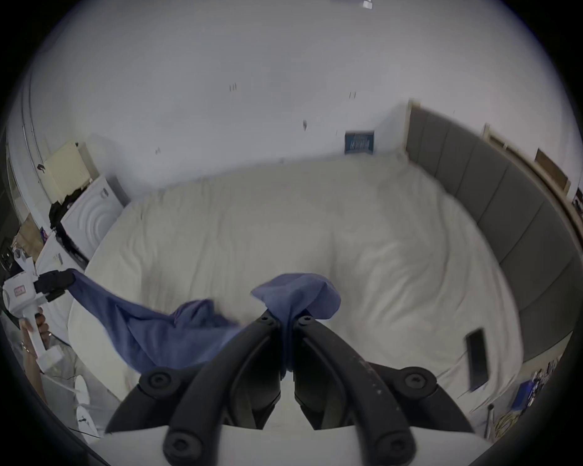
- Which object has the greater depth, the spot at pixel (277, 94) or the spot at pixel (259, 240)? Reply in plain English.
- It's the spot at pixel (277, 94).
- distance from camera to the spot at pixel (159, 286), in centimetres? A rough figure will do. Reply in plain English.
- Somewhere near 45 centimetres.
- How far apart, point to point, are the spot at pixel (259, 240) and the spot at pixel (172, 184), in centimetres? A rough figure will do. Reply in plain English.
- Close to 96 centimetres.
